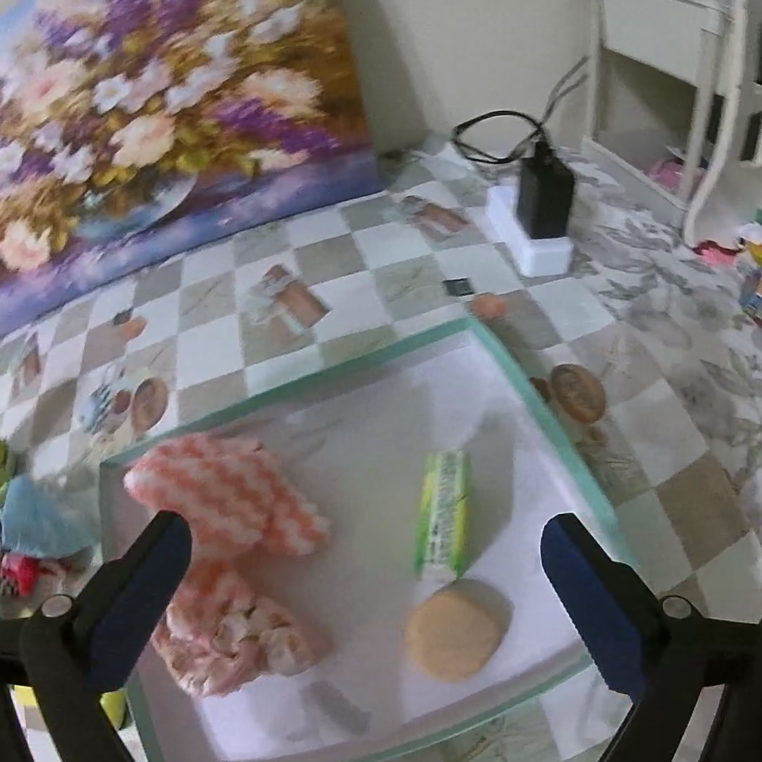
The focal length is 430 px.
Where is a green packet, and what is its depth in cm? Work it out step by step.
Pixel: (443, 513)
Endpoints: (418, 516), (467, 518)
Span in the image = √((467 - 418)² + (518 - 516)²) = 49 px
Real span ≈ 2.4 cm
Depth = focal length · real span / span in the image = 430 · 2.4 / 49 = 21.1 cm
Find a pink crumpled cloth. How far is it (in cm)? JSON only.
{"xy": [235, 647], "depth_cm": 19.2}
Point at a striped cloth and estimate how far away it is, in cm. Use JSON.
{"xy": [228, 499], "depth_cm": 21.5}
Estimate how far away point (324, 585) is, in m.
0.233
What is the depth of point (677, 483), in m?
0.231
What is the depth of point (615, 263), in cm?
35.7
